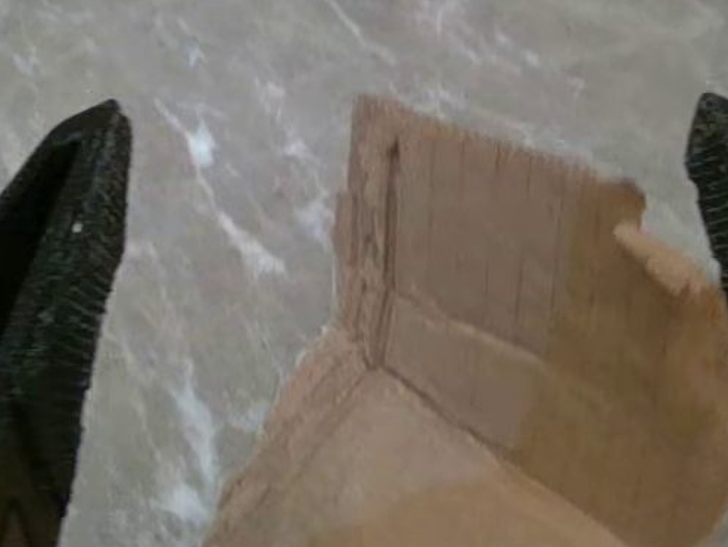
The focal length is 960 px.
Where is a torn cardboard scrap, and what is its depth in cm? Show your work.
Position in the image: (476, 503)
Edges: (290, 380), (701, 543)
Span in the image = √((701 − 290)² + (543 − 380)²) = 442 px
Actual span ≈ 7.9 cm
Depth = focal length × actual span / span in the image = 960 × 7.9 / 442 = 17.2 cm
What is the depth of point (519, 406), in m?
0.169
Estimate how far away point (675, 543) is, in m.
0.159
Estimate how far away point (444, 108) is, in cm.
25.2
